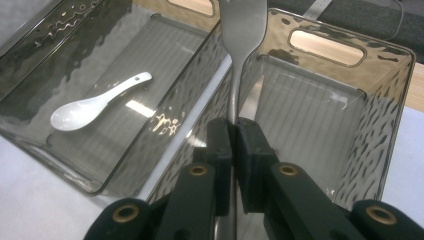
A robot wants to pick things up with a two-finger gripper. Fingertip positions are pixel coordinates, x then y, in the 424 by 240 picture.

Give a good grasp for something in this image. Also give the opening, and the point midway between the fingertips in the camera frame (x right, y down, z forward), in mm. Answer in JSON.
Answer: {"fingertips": [[101, 89], [118, 116]], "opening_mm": 53, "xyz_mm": [-138, -23, 293]}

